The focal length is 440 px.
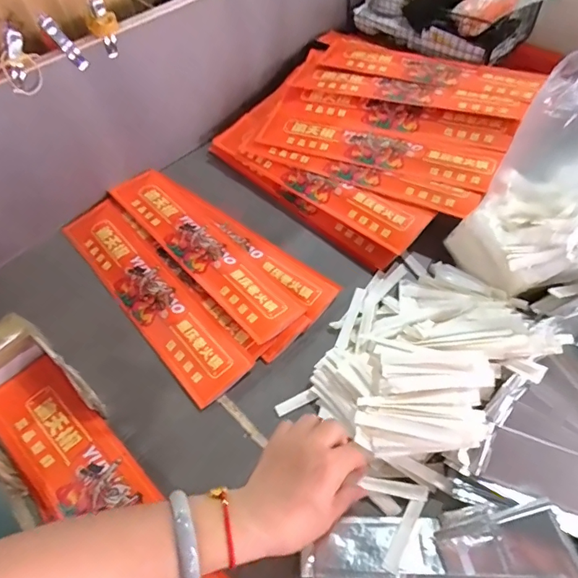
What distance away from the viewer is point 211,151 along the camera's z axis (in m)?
0.668

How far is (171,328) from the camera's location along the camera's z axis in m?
0.507

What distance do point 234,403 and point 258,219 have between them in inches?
10.18

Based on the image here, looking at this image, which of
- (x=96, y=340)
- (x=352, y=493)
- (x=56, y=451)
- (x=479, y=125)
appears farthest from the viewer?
(x=479, y=125)

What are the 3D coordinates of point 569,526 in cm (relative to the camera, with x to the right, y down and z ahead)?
(23.4, 19.9, 37.0)

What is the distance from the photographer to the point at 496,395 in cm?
41.1

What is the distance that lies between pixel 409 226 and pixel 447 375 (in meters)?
0.205

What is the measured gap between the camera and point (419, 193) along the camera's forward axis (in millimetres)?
564

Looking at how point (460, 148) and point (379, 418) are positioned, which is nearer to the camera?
point (379, 418)

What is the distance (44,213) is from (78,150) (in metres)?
0.098

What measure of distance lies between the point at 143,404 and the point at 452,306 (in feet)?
1.116

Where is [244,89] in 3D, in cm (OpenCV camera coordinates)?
(-7.2, -32.4, 71.8)

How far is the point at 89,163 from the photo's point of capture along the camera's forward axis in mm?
617

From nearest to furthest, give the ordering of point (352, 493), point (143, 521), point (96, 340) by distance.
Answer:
point (143, 521), point (352, 493), point (96, 340)

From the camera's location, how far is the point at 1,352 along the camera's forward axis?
0.445 m

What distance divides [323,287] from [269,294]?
0.224 ft

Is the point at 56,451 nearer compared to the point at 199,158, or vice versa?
the point at 56,451

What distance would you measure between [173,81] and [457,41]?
16.74 inches

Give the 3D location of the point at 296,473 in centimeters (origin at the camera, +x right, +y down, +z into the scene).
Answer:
(0.6, 14.4, 34.7)

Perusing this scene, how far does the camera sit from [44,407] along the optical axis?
0.456 meters

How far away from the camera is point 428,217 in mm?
548

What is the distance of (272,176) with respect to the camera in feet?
2.080

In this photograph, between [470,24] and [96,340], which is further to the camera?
[470,24]
